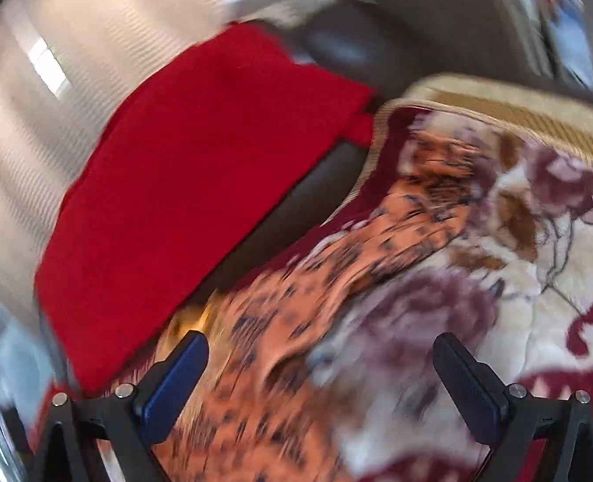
Depth to the spot at (x=357, y=42), please. In centimeters, please. Digits only.
Answer: 50.9
Hey, which is nearer the camera, the spot at (x=200, y=270) or the spot at (x=378, y=225)?
Answer: spot at (x=378, y=225)
How far does the camera sit from the spot at (x=405, y=52)? In centimeters, please. Digits only.
Answer: 46.9
distance from the spot at (x=378, y=225) to the spot at (x=357, y=42)? In centimeters, please. Digits only.
Answer: 50.2
How far into the scene is the spot at (x=304, y=299), counting from the camera? In centimeters, please. Digits only.
Answer: 29.0
Depth reading at the spot at (x=160, y=174)? In centimeters, please. Digits only.
Answer: 55.2
Along the viewing direction, how far away is the spot at (x=238, y=241)? In centimeters, please. Digits only.
Answer: 51.9
